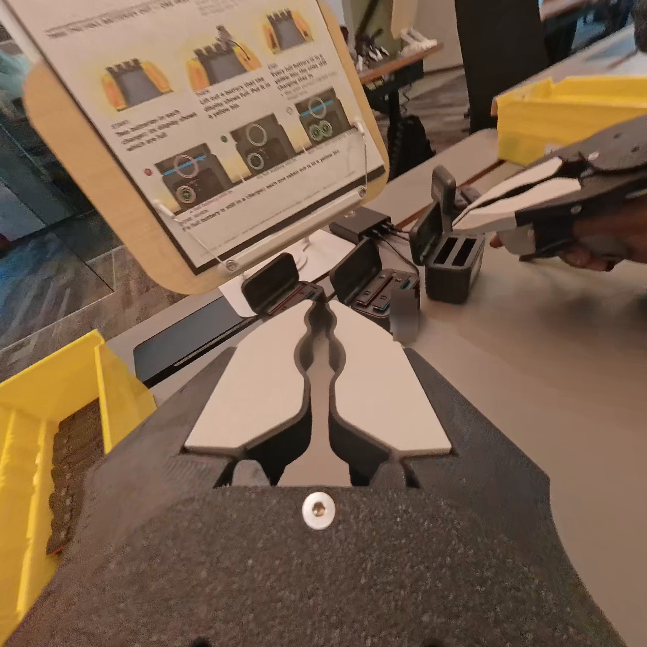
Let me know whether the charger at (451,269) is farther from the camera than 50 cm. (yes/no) No
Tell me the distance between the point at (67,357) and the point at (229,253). 19.4 cm
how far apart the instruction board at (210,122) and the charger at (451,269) 30.0 cm
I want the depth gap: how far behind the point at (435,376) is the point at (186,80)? 19.1 cm
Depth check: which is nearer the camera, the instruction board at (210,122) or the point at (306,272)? The instruction board at (210,122)
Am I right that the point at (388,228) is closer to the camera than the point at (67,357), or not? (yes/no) No
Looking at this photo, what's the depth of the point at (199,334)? 40.4 cm
